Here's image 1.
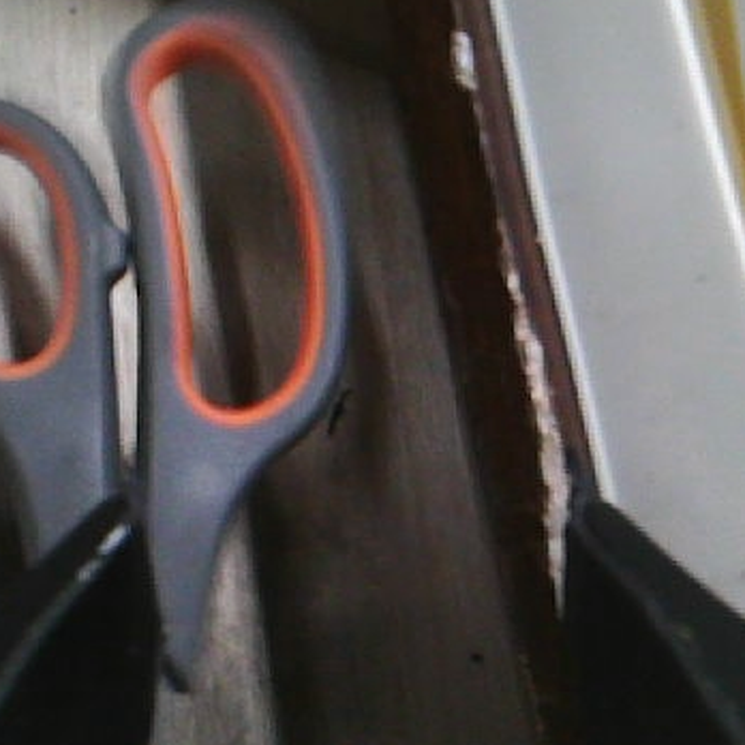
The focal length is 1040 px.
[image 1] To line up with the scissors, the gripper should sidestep left.
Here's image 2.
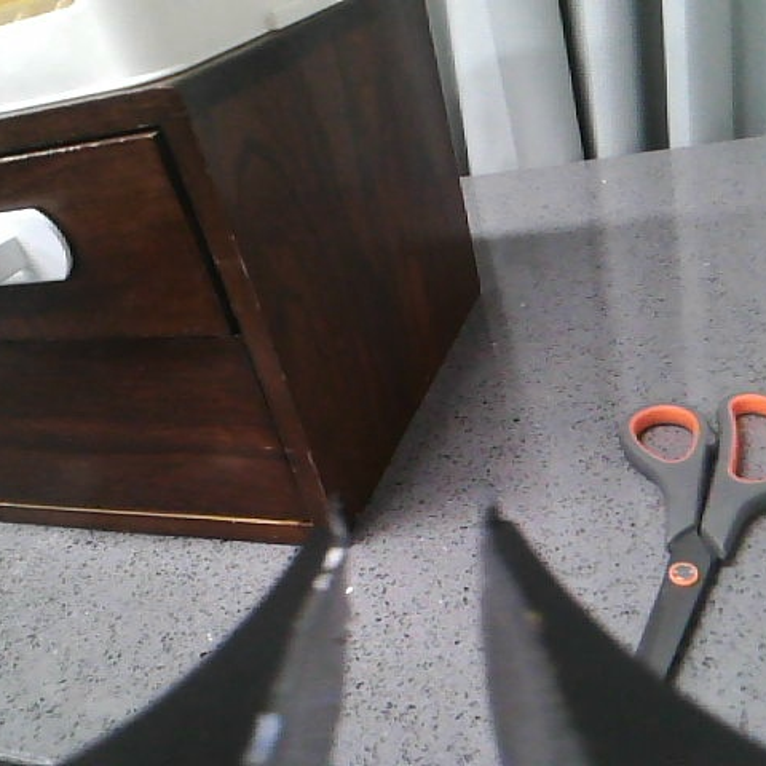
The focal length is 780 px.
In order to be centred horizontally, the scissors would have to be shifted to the left.
